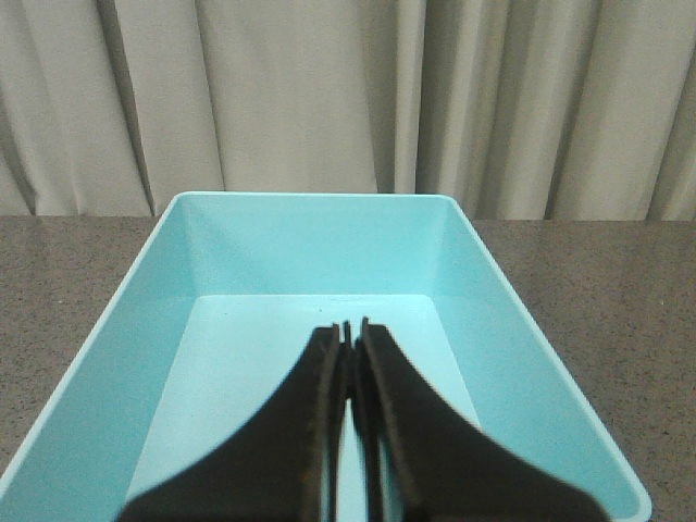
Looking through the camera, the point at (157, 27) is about 54.6 cm away.
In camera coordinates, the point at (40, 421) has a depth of 22.4 cm.
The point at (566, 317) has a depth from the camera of 49.3 cm.
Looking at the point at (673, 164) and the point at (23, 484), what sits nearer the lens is the point at (23, 484).
